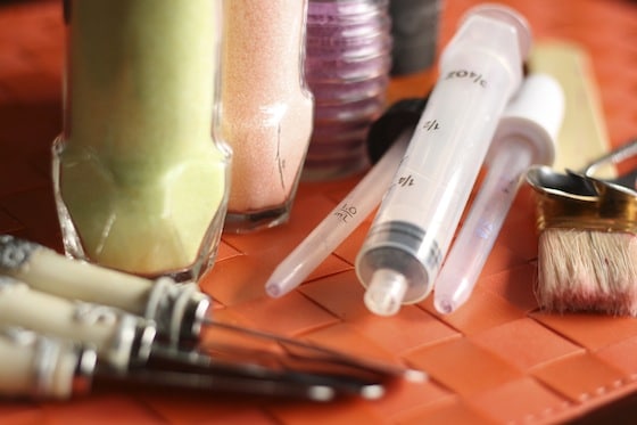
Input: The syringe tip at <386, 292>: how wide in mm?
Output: 9
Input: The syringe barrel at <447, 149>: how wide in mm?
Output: 21
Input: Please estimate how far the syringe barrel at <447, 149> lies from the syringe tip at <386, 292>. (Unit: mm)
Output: 61
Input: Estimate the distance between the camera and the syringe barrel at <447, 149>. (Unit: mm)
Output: 450
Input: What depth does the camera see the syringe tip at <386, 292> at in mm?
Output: 408
